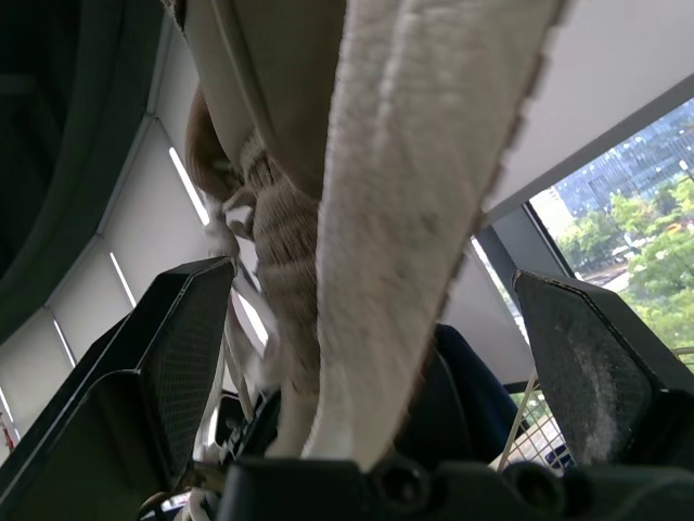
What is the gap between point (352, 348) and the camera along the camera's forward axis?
0.277 feet

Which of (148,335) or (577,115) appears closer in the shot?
(148,335)

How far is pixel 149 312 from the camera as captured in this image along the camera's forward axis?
0.07m

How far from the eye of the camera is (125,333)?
0.230 feet

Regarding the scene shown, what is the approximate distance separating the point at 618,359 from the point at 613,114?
2.575 feet

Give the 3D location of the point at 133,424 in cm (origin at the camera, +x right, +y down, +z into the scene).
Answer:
(-3.3, 2.5, 6.4)

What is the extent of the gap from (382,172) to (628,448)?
5.9cm

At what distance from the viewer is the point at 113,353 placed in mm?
66

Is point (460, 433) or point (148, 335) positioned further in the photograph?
point (460, 433)

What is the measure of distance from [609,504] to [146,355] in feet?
0.21

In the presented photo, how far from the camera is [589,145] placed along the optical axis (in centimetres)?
73.7

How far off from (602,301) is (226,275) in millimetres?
78

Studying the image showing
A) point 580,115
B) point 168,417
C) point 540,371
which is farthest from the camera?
point 580,115

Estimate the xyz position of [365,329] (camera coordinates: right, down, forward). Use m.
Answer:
(0.003, 0.013, 0.080)

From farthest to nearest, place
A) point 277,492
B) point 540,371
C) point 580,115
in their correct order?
point 580,115, point 540,371, point 277,492

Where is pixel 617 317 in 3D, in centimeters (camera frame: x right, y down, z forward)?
(4.7, 1.0, 7.3)

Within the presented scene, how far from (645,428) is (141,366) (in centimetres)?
7.6

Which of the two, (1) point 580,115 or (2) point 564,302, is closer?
(2) point 564,302

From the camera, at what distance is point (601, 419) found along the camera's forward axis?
7.3 centimetres

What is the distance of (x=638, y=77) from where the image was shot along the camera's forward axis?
65.7 centimetres

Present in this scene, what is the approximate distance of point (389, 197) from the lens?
75 millimetres

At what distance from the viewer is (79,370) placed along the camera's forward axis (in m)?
0.06
